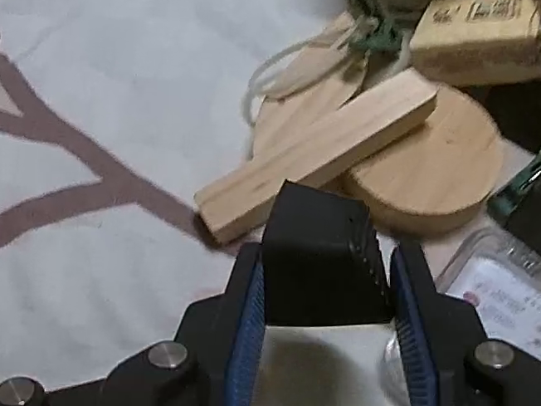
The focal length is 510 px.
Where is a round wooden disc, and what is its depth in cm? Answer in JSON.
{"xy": [435, 163], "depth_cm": 19.2}
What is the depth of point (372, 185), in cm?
18.4
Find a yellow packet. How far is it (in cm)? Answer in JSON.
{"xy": [489, 43], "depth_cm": 20.9}
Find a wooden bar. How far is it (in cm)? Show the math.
Location: (319, 147)
Edge pixels: (205, 223), (432, 83)
Size in the image = sqrt((432 - 205)^2 + (223 - 83)^2) = 267 px
Physical size ≈ 9.9 cm
Distance from the camera = focal length * physical size / size in the image = 510 * 9.9 / 267 = 18.9 cm
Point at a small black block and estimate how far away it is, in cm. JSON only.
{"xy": [323, 267], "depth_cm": 11.1}
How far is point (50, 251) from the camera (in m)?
0.154
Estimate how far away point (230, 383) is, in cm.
7.4
